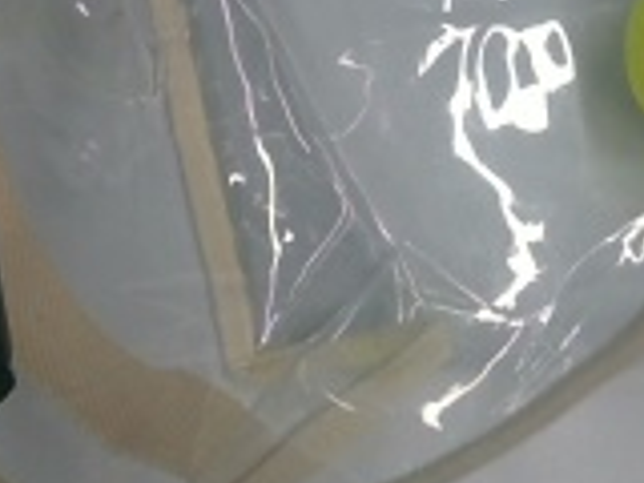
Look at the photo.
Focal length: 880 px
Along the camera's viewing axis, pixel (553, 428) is 280 millimeters out.
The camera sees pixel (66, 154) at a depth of 294 millimeters.
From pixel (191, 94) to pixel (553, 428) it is 161 millimeters.
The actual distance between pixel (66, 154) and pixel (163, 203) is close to 36 millimeters.
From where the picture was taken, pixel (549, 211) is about 286 millimeters away.
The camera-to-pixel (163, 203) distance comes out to 291 millimeters.
